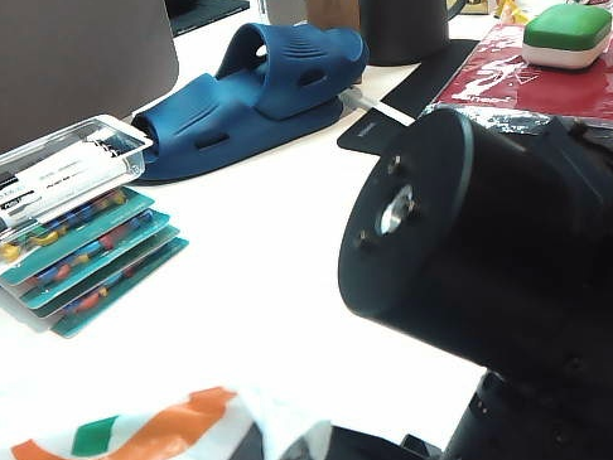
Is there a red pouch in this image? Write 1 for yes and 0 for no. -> 1
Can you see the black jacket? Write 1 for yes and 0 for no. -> 0
